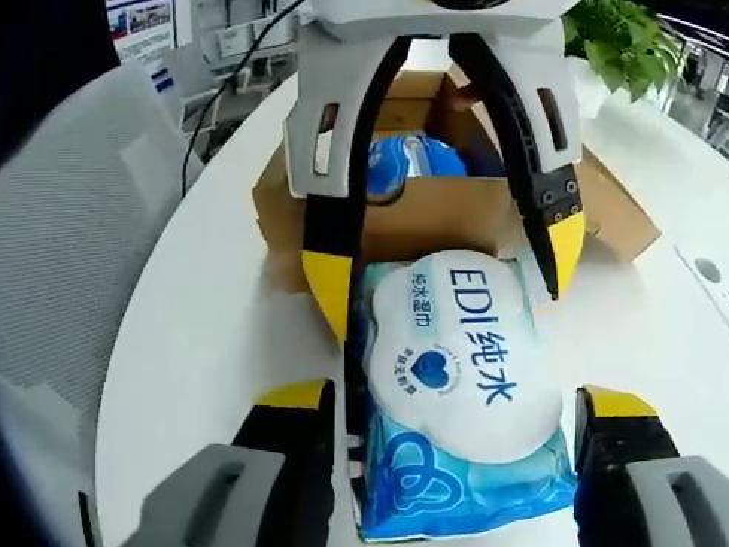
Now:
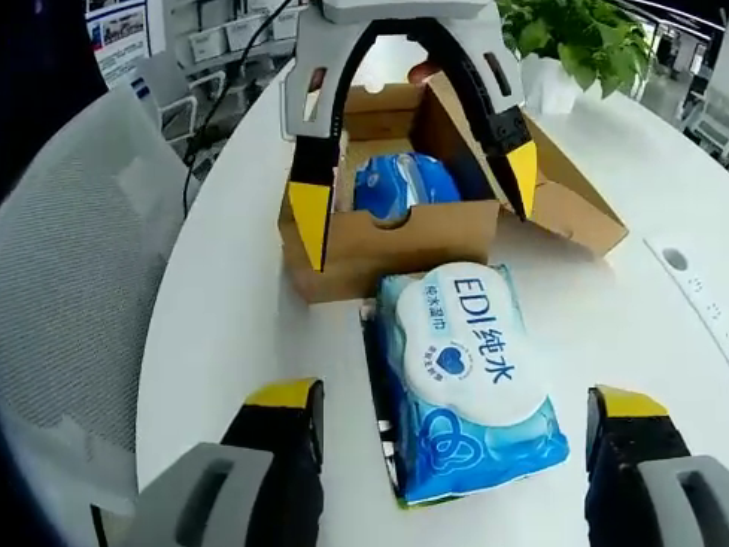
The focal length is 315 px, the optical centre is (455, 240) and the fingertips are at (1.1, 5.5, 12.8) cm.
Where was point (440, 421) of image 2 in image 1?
[408, 448]
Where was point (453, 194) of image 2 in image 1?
[461, 174]
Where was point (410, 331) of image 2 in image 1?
[384, 326]
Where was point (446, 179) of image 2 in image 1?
[456, 163]
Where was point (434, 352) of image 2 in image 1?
[410, 356]
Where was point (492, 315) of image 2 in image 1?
[494, 314]
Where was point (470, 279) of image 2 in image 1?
[471, 270]
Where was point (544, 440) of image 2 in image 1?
[550, 483]
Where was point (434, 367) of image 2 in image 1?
[407, 376]
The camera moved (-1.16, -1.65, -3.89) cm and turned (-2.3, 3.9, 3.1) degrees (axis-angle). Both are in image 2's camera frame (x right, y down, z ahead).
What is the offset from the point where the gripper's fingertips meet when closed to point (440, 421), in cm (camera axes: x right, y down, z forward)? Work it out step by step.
Match in image 1: (408, 448)
Lens distortion: noticeable, but triangulation still works here
Corrected for the turn = (408, 448) rotated by (2.3, -3.9, -3.1) degrees = (398, 435)
Disparity in x = 398 − 440 = -42 px
Pixels from centre = 398 − 455 = -57 px
Depth = (focal length × move right − pixels from centre × move ahead) / disparity = (315 × (-1.16) − (-57) × (-3.89)) / (-42) = (-365.4 − 221.73) / (-42) = -587.13 / (-42) = 14.0 cm
Right of the camera ≈ -0.8 cm
Down from the camera ≈ 9.1 cm
From the fingertips = (right, down, depth) − fingertips = (-0.8, 9.1, 14.0) − (1.1, 5.5, 12.8) = (-1.9, 3.6, 1.2) cm
Between the fingers? no
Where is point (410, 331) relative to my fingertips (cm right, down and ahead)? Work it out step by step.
Match in image 1: (384, 326)
Lens distortion: small
Corrected for the turn = (384, 326) rotated by (2.3, -3.9, -3.1) degrees = (366, 318)
Disparity in x = 366 − 410 = -44 px
Pixels from centre = 366 − 455 = -89 px
Depth = (focal length × move right − pixels from centre × move ahead) / disparity = (315 × (-1.16) − (-89) × (-3.89)) / (-44) = (-365.4 − 346.21) / (-44) = -711.61 / (-44) = 16.2 cm
Right of the camera ≈ -2.4 cm
Down from the camera ≈ 4.9 cm
From the fingertips = (right, down, depth) − fingertips = (-2.4, 4.9, 16.2) − (1.1, 5.5, 12.8) = (-3.5, -0.6, 3.4) cm
Between the fingers? no
